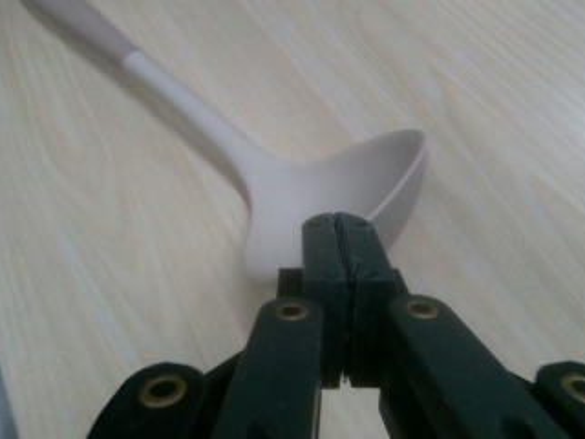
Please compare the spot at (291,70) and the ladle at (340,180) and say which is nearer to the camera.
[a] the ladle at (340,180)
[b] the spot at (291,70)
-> a
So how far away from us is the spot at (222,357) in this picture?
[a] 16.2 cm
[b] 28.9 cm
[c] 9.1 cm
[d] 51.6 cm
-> a
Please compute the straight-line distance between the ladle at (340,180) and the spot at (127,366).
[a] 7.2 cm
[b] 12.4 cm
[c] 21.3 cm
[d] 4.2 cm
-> b
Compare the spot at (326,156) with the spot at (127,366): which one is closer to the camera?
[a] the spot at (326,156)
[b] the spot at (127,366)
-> b
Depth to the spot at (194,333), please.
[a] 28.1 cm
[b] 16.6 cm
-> b
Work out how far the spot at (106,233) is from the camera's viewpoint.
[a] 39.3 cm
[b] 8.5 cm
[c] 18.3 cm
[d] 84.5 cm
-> c
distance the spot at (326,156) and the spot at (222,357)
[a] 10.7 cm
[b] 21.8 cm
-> a
